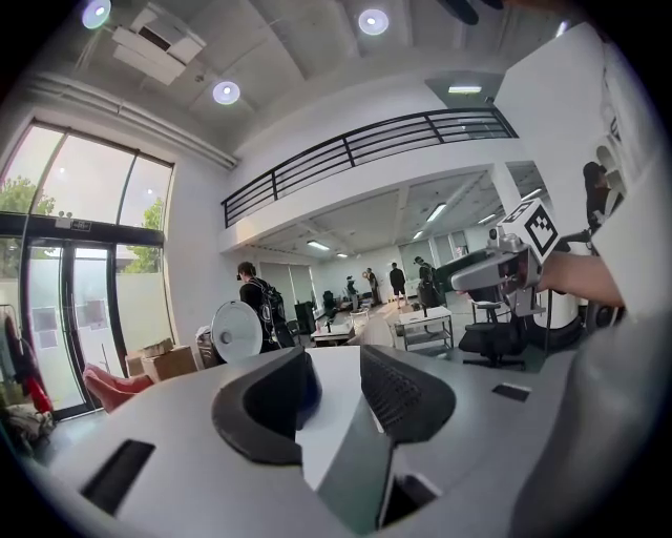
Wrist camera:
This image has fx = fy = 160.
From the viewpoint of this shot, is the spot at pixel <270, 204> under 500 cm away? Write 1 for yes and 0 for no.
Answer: 1
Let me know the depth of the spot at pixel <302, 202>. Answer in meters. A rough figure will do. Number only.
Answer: 2.38
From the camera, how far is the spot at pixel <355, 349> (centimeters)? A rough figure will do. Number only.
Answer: 99
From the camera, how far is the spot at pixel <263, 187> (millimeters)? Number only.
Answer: 2937
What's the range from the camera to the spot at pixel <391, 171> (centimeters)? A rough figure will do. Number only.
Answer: 194
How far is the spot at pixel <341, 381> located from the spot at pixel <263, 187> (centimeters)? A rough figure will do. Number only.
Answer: 350
